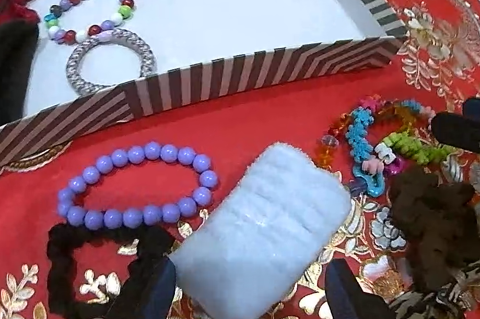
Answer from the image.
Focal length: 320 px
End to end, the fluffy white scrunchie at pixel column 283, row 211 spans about eight centimetres.
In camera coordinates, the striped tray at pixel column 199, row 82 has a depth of sixteen centimetres.
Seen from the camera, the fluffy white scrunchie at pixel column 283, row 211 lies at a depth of thirteen centimetres.
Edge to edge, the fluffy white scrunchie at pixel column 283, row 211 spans four centimetres.
